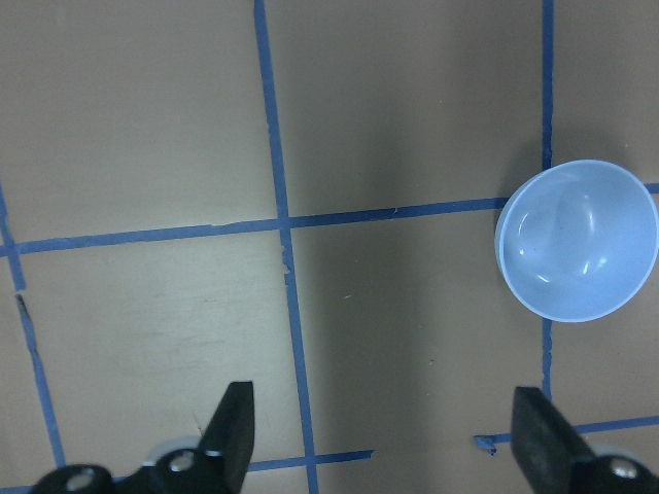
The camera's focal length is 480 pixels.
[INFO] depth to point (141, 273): 43 cm
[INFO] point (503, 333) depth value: 46 cm
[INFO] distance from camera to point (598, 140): 43 cm
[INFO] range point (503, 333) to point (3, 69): 49 cm
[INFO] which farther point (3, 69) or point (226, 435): point (3, 69)
